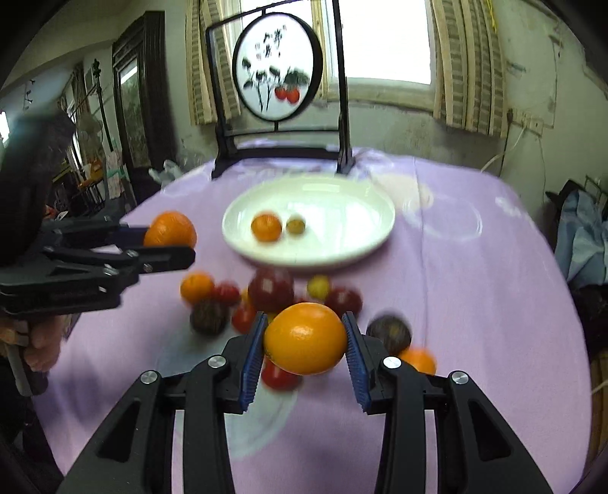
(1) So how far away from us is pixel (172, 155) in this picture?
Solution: Around 139.5 cm.
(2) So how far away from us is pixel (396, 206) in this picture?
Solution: Around 37.6 cm.
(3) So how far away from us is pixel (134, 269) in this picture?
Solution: Around 10.6 cm.
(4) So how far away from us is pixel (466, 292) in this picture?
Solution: Around 23.0 cm.
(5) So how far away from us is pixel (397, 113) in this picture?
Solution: Around 85.8 cm.
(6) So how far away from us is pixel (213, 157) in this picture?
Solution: Around 137.4 cm.
